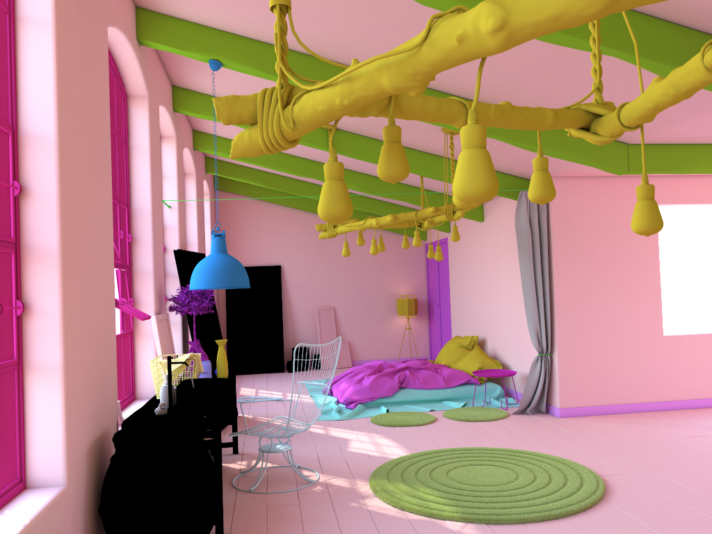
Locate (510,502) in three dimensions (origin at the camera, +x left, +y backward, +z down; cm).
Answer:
(-113, -452, 167)

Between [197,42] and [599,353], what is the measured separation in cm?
573

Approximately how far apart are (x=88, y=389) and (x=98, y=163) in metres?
1.41

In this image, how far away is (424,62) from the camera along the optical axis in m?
1.39

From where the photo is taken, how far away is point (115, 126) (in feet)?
17.4

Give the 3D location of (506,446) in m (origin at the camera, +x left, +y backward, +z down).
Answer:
(-1.53, -6.25, 1.74)

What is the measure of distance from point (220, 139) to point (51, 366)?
21.9 feet

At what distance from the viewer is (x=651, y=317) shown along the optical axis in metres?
7.68

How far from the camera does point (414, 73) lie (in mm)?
1428

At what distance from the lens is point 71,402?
10.6 feet

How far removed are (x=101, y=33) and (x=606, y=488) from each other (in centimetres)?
500

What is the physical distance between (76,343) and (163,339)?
95.6 inches

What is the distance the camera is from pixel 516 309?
28.5ft

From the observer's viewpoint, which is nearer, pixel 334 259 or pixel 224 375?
pixel 224 375

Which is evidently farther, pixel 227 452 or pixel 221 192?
pixel 221 192

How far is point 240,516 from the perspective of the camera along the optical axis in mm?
4548

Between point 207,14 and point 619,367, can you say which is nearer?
point 207,14

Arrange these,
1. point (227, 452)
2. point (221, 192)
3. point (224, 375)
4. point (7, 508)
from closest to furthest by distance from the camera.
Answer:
point (7, 508)
point (224, 375)
point (227, 452)
point (221, 192)

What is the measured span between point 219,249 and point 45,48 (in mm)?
2363

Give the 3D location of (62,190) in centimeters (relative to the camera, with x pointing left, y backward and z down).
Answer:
(152, -320, -44)

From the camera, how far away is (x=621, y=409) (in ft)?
24.8

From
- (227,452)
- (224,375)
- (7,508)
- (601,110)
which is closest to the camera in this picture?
(601,110)

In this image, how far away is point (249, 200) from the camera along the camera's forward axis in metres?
13.0
